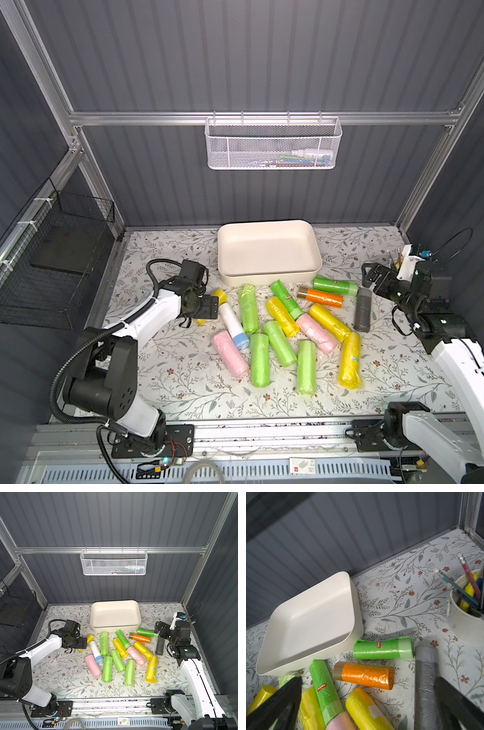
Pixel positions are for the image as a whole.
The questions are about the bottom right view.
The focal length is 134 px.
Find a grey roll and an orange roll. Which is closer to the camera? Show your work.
Grey roll: pixel (426, 677), depth ≈ 25.4 cm
Orange roll: pixel (366, 675), depth ≈ 29.7 cm
Depths: 25.4 < 29.7
Closer: grey roll
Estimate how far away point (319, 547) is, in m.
0.474
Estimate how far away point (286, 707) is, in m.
0.081
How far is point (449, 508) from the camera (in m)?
0.426
